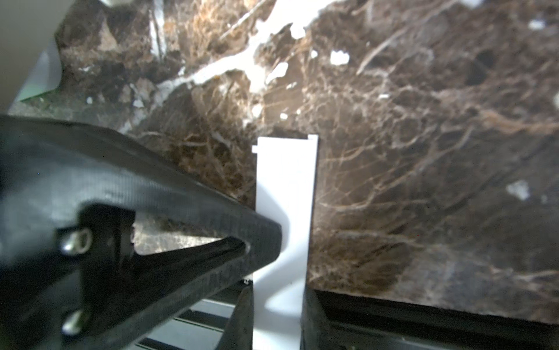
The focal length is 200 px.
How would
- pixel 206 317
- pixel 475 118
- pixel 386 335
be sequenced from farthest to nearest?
1. pixel 206 317
2. pixel 386 335
3. pixel 475 118

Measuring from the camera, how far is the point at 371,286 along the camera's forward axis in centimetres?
8.4

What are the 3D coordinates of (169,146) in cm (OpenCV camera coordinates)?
(-5.8, -1.7, 10.6)

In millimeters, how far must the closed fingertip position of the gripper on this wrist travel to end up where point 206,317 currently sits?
56

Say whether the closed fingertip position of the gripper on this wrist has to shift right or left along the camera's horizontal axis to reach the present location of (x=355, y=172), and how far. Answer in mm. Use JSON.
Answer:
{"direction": "right", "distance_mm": 31}

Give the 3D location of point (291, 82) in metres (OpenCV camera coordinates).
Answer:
(0.006, -0.038, 0.081)

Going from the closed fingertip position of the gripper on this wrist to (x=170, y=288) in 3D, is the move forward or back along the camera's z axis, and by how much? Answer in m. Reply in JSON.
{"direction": "back", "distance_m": 0.029}

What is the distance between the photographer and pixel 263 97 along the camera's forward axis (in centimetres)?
8.6

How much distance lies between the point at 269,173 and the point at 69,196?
0.059 meters

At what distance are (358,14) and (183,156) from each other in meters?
0.096

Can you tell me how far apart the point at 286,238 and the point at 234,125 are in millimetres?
54

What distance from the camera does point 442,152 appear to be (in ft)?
0.226

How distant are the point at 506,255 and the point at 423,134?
0.159 ft

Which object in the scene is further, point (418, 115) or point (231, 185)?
point (231, 185)

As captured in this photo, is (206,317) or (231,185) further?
(206,317)

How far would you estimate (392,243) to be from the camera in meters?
0.079

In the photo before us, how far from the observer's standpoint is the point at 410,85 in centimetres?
6.9

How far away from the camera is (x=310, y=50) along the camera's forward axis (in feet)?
0.251

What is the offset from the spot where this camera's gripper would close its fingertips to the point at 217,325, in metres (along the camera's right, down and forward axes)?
(-0.036, 0.029, 0.020)

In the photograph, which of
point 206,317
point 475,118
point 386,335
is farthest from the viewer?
point 206,317

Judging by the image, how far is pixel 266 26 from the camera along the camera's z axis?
0.080m

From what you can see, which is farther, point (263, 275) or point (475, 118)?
point (263, 275)

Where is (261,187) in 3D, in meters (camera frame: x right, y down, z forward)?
(-0.007, 0.003, 0.085)

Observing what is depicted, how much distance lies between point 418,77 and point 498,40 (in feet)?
0.072

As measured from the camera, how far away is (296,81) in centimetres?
8.0

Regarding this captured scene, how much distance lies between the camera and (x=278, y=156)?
8.2 cm

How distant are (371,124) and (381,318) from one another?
0.078m
